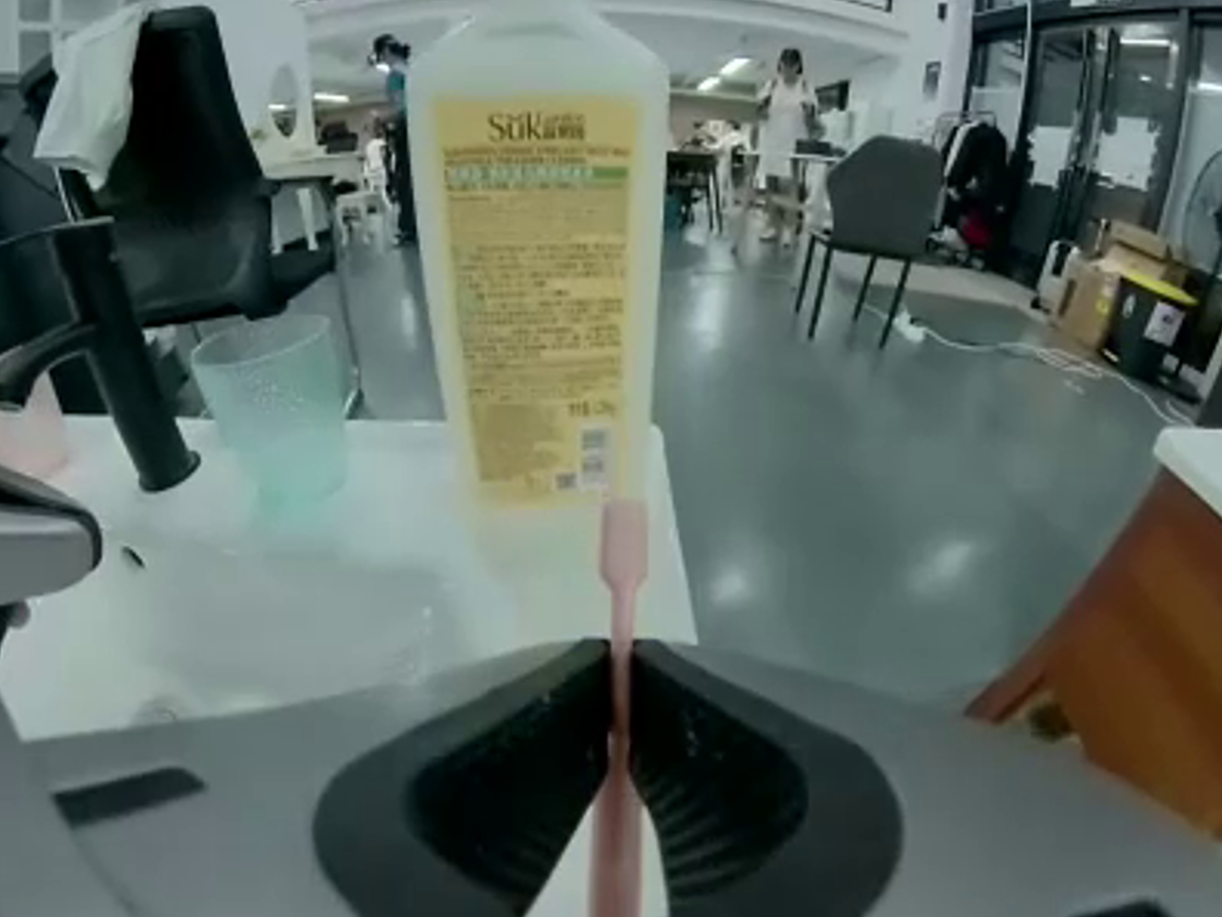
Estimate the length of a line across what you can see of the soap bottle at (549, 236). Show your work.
Actual size: about 8.9 cm
Edge pixels: (420, 230), (657, 242)
Size in pixels = sqrt((657 - 420)^2 + (242 - 230)^2) = 237 px
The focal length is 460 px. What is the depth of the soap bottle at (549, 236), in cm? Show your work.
Distance = focal length * actual size / size in pixels = 460 * 8.9 / 237 = 17.3 cm
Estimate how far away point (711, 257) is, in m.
3.146
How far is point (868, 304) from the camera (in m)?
2.455
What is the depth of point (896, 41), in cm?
424.4
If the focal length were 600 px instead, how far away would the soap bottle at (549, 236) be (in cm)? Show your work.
Distance = focal length * actual size / size in pixels = 600 * 8.9 / 237 = 22.5 cm
